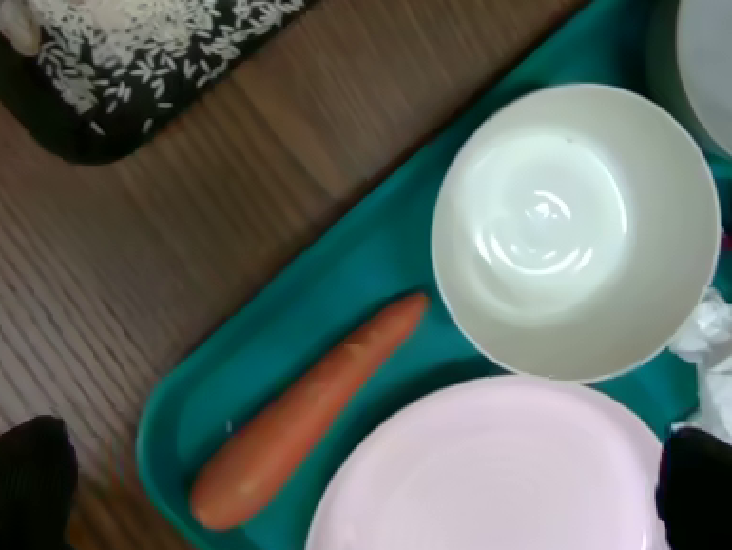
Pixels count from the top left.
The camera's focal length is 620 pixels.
Lateral alignment with the carrot: which direction should the gripper move?
left

Horizontally, does moving the gripper right lead away from the black tray at column 94, row 137? True or false?
true

To put the black tray at column 94, row 137 at the carrot, which way in the frame must it move? Answer with up or down.
down

